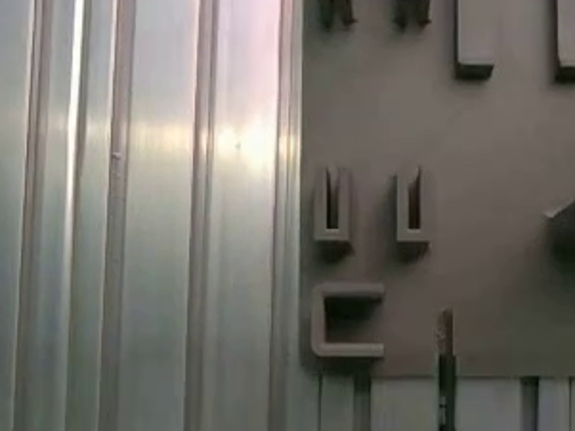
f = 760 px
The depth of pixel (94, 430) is 0.357 m.
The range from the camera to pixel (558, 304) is 0.339 m.
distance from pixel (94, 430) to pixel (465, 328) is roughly 0.178 m
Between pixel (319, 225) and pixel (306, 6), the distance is 0.113 m.
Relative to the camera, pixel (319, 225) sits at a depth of 0.335 m.
